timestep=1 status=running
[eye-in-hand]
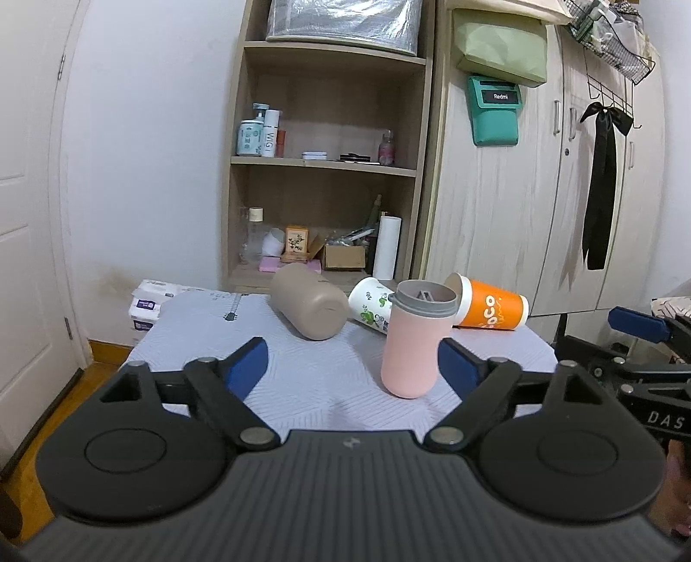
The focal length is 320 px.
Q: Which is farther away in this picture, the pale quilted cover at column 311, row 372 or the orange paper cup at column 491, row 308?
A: the orange paper cup
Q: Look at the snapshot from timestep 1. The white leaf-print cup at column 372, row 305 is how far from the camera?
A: about 43.0 cm
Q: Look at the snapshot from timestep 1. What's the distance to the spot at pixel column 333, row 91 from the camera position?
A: about 94.3 cm
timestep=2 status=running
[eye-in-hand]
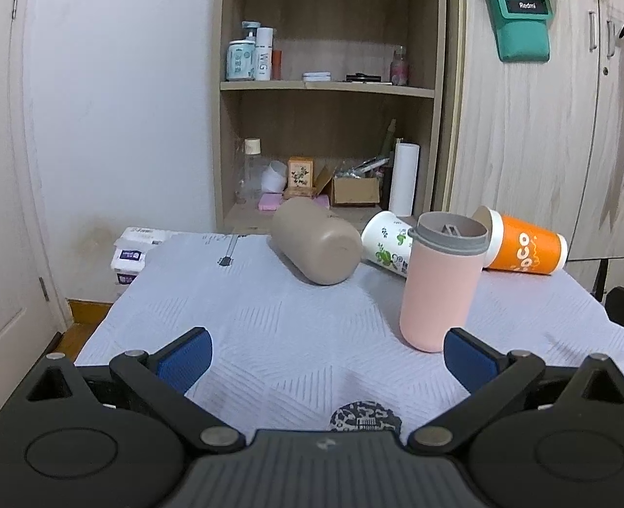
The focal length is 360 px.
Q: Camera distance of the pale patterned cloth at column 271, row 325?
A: about 33.9 cm
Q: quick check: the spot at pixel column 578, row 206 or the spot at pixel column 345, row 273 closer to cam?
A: the spot at pixel column 345, row 273
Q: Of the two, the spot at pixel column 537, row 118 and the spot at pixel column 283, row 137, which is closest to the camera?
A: the spot at pixel column 537, row 118
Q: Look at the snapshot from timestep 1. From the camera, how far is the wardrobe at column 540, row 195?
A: about 76.7 cm
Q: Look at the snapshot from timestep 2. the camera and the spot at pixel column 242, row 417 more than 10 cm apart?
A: yes
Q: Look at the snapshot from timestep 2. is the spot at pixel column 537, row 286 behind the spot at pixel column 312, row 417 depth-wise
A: yes
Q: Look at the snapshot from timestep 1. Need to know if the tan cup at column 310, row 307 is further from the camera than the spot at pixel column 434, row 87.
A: no
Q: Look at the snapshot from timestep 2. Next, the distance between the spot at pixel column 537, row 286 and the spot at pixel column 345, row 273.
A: about 26.3 cm
